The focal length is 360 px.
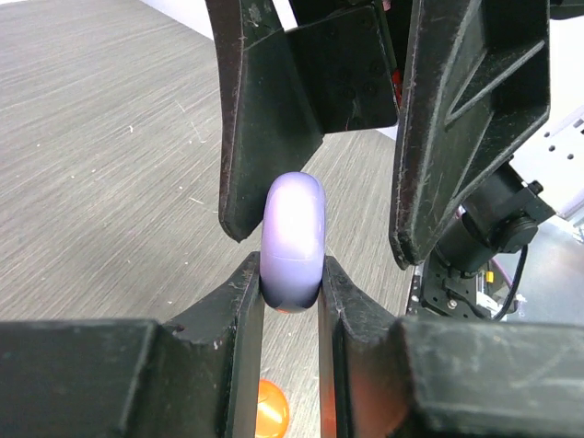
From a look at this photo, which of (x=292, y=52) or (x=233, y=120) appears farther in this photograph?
(x=292, y=52)

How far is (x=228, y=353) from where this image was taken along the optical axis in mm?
66

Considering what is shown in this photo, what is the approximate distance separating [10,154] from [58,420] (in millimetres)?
432

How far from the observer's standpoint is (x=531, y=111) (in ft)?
0.390

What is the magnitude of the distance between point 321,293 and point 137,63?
0.569 metres

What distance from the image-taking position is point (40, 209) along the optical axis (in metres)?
0.331

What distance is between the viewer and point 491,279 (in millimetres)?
497

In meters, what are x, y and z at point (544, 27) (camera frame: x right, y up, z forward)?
(0.074, 0.056, 0.105)

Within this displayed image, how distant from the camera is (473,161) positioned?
0.359 ft

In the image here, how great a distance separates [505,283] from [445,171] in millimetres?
488

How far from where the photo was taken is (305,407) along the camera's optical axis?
0.968 feet

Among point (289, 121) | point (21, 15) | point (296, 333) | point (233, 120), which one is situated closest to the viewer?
point (233, 120)

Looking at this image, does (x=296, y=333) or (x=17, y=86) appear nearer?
(x=296, y=333)

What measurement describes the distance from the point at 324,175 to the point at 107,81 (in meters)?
0.328

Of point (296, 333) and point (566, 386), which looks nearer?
point (566, 386)

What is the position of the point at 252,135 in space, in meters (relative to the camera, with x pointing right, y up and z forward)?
(-0.014, 0.031, 0.133)

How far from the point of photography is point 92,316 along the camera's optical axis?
0.286 metres

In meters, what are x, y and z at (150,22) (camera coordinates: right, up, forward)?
(-0.258, 0.358, 0.653)

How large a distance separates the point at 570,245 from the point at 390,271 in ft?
1.401

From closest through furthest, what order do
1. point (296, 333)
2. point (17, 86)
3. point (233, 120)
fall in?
point (233, 120), point (296, 333), point (17, 86)

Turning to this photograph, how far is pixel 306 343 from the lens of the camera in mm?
334

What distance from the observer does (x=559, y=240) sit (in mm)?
631

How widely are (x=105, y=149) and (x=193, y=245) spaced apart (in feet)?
0.531
